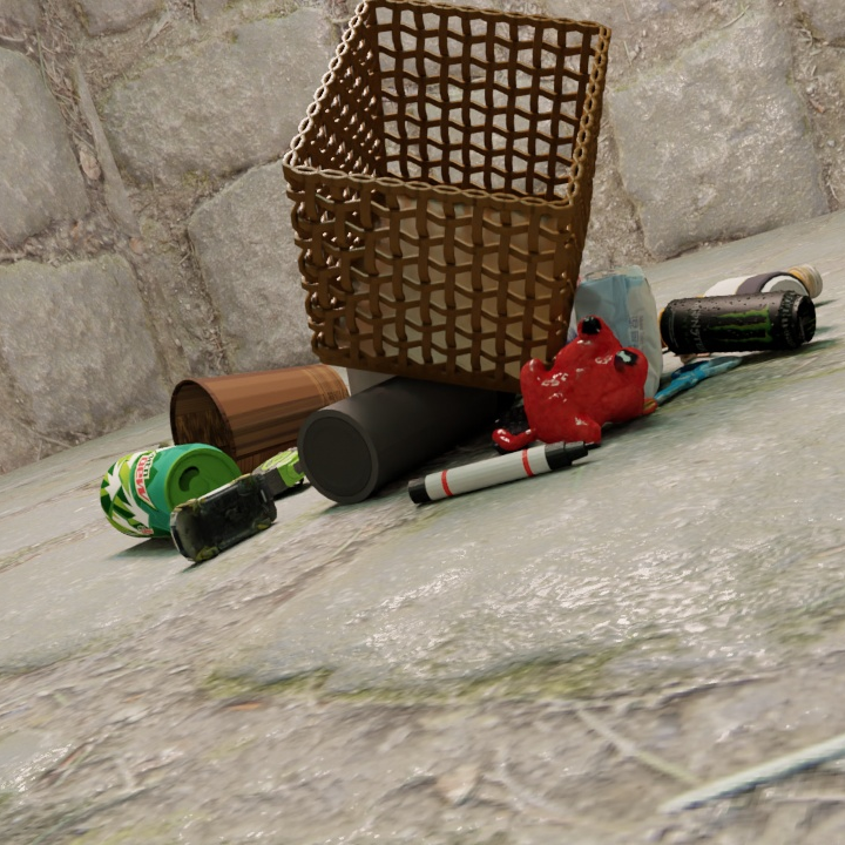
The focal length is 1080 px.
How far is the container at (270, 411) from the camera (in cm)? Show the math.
Edges: (169, 416), (349, 394)
True span parallel to the image plane: about 20.4 cm
Span in the image = sqrt((349 - 169)^2 + (416 - 394)^2) = 181 px
Distance from the camera = focal length * true span / span in the image = 1080 * 20.4 / 181 = 121.7 cm
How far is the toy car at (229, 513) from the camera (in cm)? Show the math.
Edges: (173, 542), (274, 495)
True span parallel to the image plane: about 9.1 cm
Span in the image = sqrt((274 - 173)^2 + (542 - 495)^2) = 111 px
Distance from the camera = focal length * true span / span in the image = 1080 * 9.1 / 111 = 88.5 cm
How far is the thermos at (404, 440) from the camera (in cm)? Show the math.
Edges: (324, 497), (510, 393)
True span parallel to the image plane: about 19.4 cm
Span in the image = sqrt((510 - 324)^2 + (497 - 393)^2) = 213 px
Distance from the camera = focal length * true span / span in the image = 1080 * 19.4 / 213 = 98.4 cm
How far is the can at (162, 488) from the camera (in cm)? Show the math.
Edges: (103, 475), (240, 475)
True span parallel to the image plane: about 12.5 cm
Span in the image = 240 - 103 = 137 px
Distance from the camera = focal length * true span / span in the image = 1080 * 12.5 / 137 = 98.5 cm
